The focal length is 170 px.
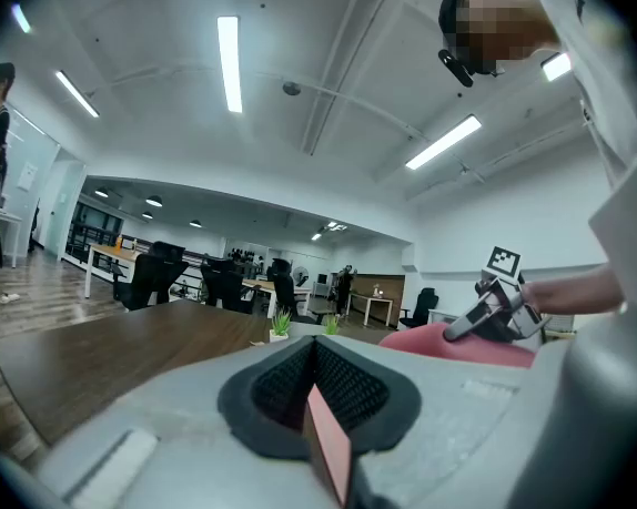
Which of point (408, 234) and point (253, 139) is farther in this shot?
point (408, 234)

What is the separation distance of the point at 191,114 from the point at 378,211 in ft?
13.892

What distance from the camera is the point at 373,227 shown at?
3.222m

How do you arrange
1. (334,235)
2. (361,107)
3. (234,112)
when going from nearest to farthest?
(361,107) < (234,112) < (334,235)

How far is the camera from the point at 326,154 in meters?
3.065

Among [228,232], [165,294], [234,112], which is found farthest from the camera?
[228,232]

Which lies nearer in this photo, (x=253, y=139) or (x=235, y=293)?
(x=235, y=293)

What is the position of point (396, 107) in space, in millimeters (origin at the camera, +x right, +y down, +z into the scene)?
(1119, -2035, 1742)

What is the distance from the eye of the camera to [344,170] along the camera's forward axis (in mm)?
3176

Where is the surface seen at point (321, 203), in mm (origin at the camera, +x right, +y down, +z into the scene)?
(57, -942, 2986)

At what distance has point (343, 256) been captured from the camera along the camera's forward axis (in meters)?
5.177

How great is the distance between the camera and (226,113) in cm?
215.0

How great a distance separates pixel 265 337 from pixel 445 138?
8.260ft

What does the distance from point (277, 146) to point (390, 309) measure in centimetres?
467.3

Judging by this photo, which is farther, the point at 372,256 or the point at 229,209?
the point at 372,256

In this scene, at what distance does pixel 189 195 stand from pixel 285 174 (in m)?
3.264

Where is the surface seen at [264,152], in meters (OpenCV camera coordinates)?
(-1.003, -1.944, 2.753)

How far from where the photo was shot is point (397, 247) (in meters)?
4.246

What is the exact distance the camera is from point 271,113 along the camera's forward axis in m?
2.188

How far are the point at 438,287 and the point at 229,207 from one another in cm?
542.2

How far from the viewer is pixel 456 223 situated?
2.623 m

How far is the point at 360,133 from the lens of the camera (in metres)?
2.387

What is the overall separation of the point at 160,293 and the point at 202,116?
321.4 centimetres
